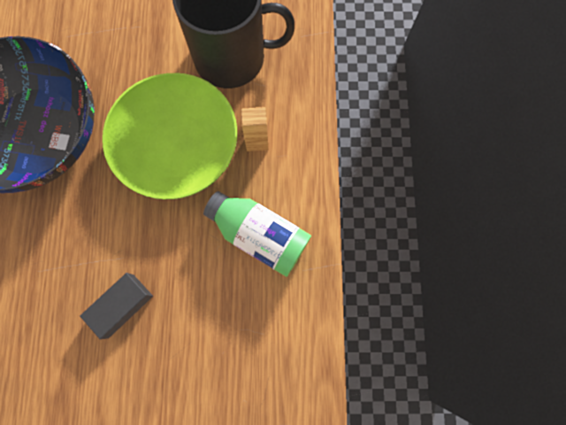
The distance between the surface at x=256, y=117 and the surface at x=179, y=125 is 5 in.
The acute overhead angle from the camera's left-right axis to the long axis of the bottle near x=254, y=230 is 31 deg.
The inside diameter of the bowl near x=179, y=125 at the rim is 6 in.
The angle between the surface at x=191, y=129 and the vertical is 90 deg.
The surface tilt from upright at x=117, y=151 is 40 deg.
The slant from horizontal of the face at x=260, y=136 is 90 deg.
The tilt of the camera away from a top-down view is 13 deg.
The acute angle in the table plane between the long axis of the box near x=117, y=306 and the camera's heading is 44 deg.
